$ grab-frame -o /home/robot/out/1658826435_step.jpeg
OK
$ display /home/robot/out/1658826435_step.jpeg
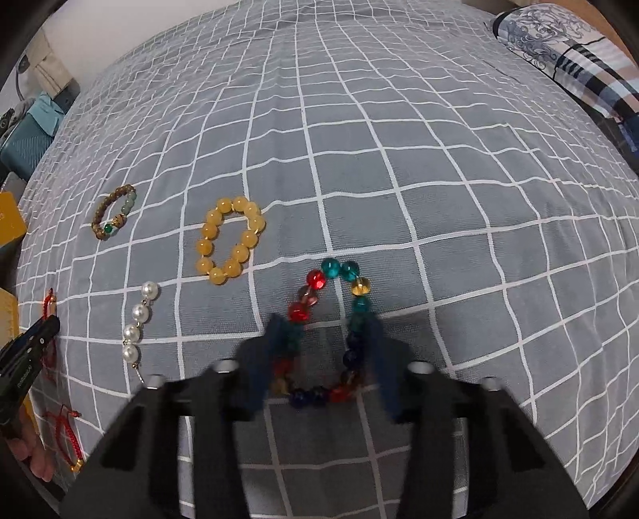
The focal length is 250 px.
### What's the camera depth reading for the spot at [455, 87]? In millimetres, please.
around 205 millimeters

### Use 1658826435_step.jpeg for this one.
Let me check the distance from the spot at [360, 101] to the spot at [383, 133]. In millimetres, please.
around 60 millimeters

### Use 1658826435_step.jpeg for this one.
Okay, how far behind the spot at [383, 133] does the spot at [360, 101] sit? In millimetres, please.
around 28 millimeters

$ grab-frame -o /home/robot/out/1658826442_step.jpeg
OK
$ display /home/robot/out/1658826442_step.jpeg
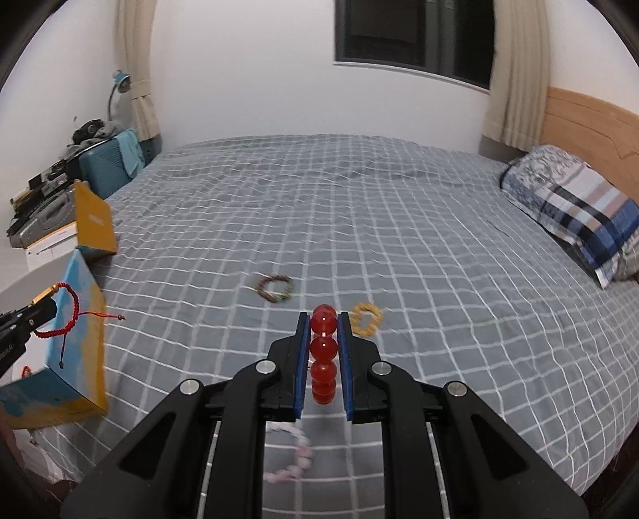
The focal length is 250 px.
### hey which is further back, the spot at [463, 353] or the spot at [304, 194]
the spot at [304, 194]

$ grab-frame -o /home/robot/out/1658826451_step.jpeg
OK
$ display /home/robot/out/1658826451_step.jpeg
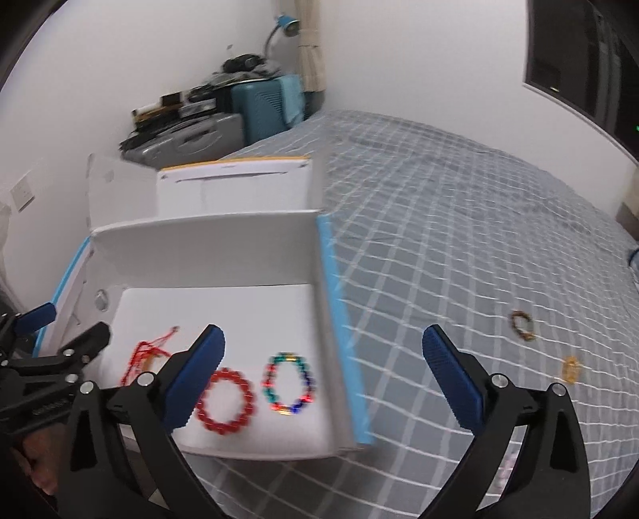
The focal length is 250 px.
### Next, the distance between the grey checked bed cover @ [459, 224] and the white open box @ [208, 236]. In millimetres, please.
around 514 millimeters

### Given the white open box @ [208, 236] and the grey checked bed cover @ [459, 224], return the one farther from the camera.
the grey checked bed cover

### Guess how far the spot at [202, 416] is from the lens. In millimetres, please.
around 199 millimeters

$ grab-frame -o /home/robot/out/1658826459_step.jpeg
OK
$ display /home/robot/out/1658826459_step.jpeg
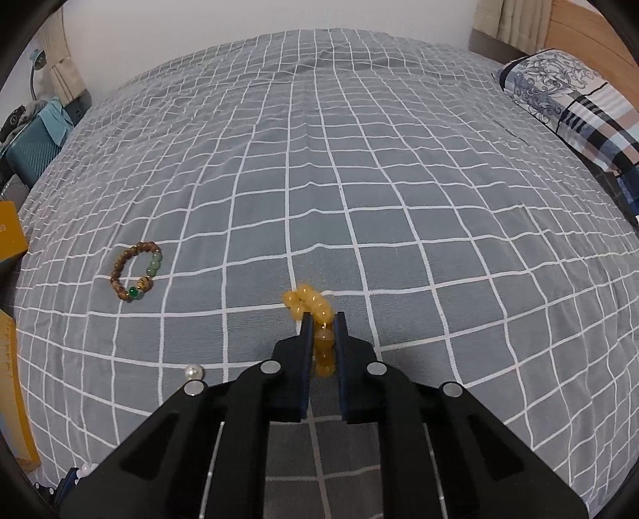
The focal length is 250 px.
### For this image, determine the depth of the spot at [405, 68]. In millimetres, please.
around 484 millimeters

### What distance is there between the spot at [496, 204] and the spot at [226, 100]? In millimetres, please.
around 500 millimeters

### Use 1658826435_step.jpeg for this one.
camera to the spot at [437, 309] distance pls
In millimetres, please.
around 115 millimeters

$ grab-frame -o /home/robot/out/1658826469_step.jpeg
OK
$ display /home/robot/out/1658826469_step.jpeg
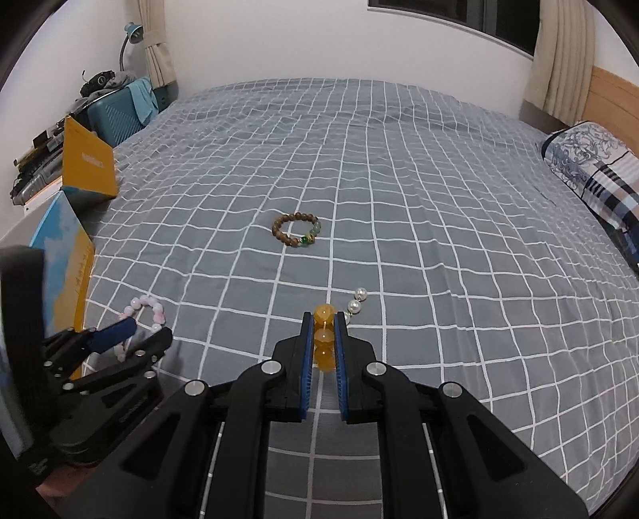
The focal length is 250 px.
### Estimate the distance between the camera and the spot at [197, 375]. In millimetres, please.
around 168 millimeters

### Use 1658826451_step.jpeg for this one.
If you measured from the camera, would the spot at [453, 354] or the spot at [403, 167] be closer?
the spot at [453, 354]

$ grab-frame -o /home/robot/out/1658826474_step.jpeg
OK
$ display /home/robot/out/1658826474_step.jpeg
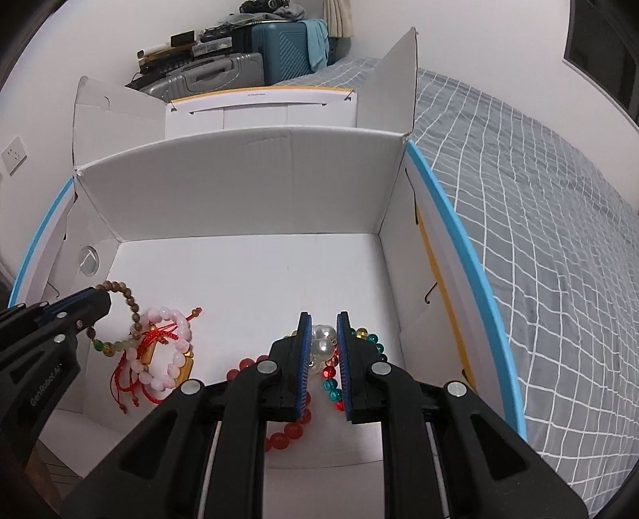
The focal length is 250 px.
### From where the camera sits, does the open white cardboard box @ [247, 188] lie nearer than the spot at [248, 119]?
yes

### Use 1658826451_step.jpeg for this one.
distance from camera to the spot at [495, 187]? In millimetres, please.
around 681 millimeters

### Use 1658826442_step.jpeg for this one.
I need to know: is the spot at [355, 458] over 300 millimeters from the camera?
no

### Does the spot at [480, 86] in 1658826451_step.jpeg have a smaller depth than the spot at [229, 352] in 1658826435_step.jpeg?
no

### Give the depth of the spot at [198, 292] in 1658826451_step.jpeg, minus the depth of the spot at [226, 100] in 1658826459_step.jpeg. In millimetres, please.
-73 millimeters

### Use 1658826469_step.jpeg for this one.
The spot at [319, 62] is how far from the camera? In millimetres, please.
around 797 millimeters

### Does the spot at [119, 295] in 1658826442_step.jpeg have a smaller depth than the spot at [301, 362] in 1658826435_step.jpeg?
no

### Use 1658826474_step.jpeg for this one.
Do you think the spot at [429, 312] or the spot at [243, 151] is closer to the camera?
the spot at [429, 312]

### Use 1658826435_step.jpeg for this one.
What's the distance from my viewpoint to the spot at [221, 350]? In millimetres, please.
around 113 millimeters

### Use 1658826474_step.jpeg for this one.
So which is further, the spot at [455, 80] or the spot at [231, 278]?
the spot at [455, 80]

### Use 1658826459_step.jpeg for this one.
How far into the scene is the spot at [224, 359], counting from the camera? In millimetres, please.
around 135 millimeters

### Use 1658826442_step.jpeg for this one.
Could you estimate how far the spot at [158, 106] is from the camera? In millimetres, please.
around 897 millimeters

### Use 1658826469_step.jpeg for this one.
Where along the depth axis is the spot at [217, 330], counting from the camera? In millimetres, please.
around 196 millimeters

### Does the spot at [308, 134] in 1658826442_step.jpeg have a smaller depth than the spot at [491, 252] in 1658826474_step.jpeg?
no

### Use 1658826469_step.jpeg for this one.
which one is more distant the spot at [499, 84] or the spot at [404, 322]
the spot at [499, 84]

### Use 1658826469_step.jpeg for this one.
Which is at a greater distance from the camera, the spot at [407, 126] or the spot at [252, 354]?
the spot at [407, 126]

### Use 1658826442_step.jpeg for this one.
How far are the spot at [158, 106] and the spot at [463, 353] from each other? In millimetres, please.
around 1573 millimeters

